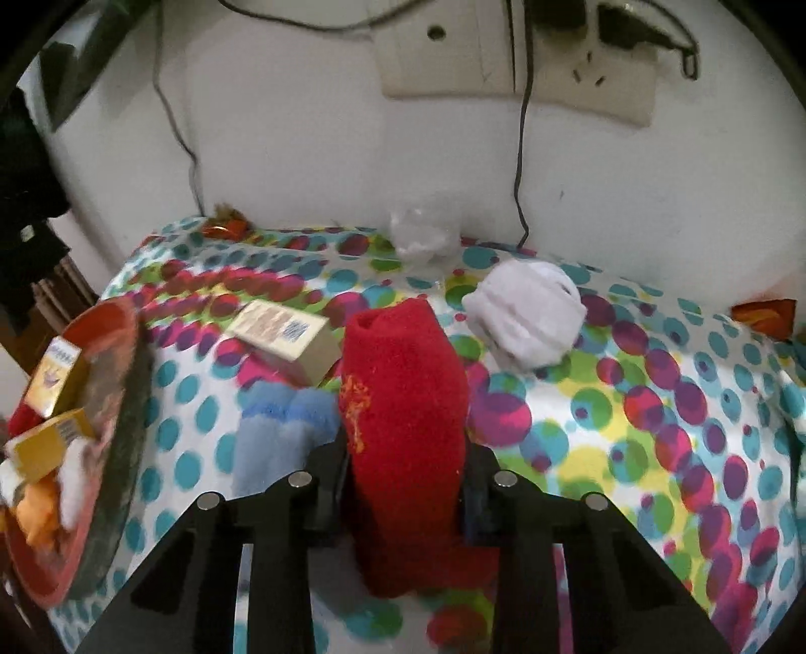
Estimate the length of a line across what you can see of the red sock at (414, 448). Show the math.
Physical size ~ 3.3 cm
Endpoints: (349, 460), (467, 439)
Size in the image = sqrt((467 - 349)**2 + (460 - 439)**2) = 120 px
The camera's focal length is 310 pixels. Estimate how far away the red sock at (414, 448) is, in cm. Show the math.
Depth = focal length * physical size / size in the image = 310 * 3.3 / 120 = 8.5 cm
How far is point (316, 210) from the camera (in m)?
0.259
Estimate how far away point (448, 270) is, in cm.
20.5
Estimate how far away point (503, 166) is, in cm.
16.9
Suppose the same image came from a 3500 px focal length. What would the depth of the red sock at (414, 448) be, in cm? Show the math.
Depth = focal length * physical size / size in the image = 3500 * 3.3 / 120 = 96.2 cm
